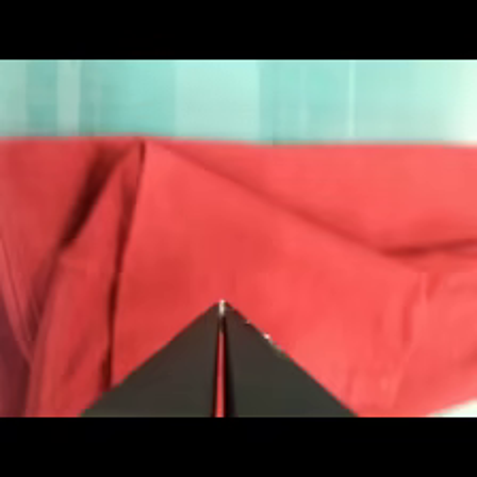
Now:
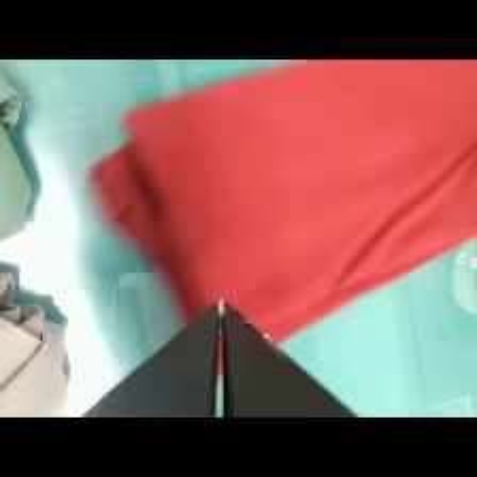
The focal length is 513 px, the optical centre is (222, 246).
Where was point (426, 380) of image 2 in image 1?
out of view
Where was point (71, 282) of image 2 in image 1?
out of view
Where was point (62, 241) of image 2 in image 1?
out of view
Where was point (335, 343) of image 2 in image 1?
out of view
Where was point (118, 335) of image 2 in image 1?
out of view
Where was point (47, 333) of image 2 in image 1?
out of view
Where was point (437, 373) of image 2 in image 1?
out of view
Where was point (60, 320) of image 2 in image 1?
out of view
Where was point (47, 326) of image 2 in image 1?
out of view
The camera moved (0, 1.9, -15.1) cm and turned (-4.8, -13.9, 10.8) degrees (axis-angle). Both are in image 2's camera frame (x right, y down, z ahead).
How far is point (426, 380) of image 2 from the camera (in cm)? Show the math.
In image 1: out of view, so can't triangulate
Estimated depth: about 47.0 cm
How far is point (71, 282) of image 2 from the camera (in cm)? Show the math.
In image 1: out of view, so can't triangulate
Estimated depth: about 36.3 cm
